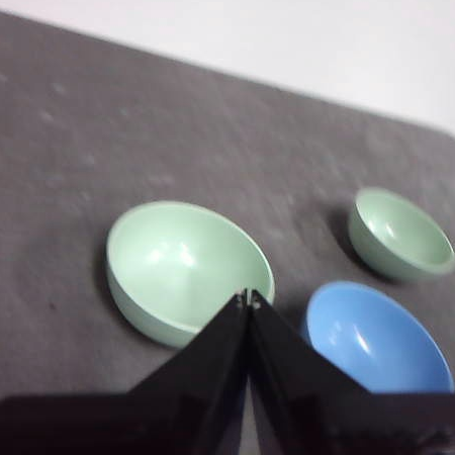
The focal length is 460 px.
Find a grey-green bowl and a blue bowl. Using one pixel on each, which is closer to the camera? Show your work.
Grey-green bowl: at (400, 235), depth ≈ 61.1 cm
Blue bowl: at (377, 338), depth ≈ 43.3 cm
Compare the depths: 43.3 < 61.1
Closer: blue bowl
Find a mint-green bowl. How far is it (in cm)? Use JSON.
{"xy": [189, 270], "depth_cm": 41.9}
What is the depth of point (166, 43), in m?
0.768
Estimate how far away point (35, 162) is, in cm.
45.2
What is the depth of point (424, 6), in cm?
87.9
